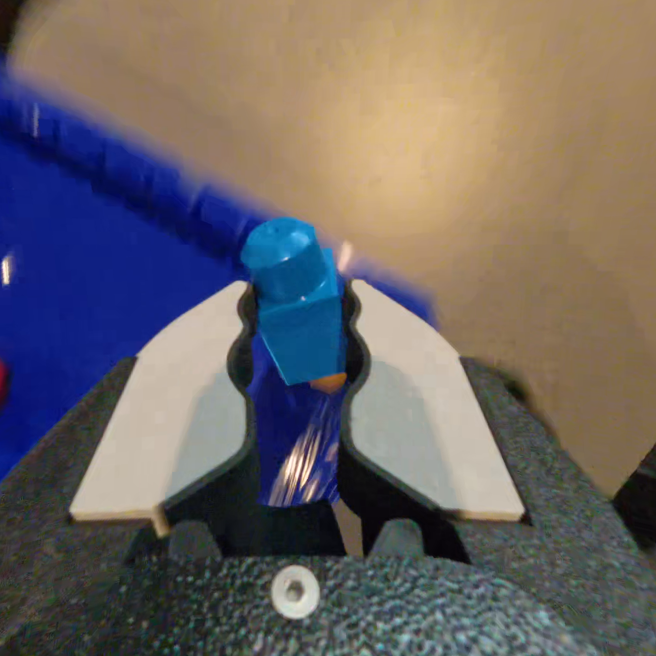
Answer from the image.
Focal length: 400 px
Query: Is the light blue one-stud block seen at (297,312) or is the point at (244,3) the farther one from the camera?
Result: The point at (244,3)
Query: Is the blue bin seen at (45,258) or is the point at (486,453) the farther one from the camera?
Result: The blue bin seen at (45,258)
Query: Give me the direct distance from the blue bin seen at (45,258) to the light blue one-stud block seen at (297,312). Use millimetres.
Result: 300 mm
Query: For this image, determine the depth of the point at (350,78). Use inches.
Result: 11.4 in
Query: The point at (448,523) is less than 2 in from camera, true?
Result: No
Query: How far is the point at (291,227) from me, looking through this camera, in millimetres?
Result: 128 mm
